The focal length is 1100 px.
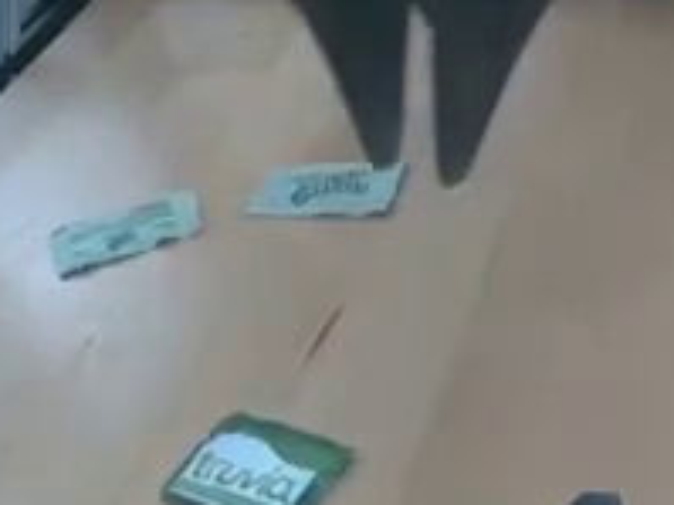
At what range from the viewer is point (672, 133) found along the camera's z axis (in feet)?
1.502

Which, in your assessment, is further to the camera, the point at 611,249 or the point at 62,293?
the point at 62,293

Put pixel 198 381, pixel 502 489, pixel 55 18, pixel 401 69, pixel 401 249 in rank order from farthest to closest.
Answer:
pixel 55 18 > pixel 401 249 > pixel 198 381 > pixel 401 69 > pixel 502 489

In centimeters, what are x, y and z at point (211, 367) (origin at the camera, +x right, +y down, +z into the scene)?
(-4.2, 4.2, 41.3)

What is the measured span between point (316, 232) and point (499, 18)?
15.8cm

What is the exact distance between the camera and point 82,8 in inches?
27.28

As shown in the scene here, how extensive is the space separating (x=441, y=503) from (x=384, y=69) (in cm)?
14.2

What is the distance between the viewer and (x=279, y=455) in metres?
0.368

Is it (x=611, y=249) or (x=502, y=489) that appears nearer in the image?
(x=502, y=489)

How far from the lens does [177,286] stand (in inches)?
17.94

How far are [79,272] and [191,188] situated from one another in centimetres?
6.3

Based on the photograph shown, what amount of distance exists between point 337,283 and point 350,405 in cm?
6.8

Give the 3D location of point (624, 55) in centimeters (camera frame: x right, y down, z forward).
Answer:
(13.5, -9.3, 51.6)

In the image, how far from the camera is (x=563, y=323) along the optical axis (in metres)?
0.383

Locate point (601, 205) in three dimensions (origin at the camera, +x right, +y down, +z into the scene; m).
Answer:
(0.104, -0.020, 0.432)

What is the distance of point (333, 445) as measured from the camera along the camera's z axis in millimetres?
366

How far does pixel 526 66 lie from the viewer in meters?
0.531

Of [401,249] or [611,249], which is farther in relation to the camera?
[401,249]

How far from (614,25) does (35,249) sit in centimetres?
28.3

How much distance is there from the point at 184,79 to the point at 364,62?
239 mm

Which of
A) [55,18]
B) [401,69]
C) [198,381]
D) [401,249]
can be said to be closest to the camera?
[401,69]

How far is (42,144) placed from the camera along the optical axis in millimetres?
572

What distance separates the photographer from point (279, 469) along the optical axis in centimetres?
36.4
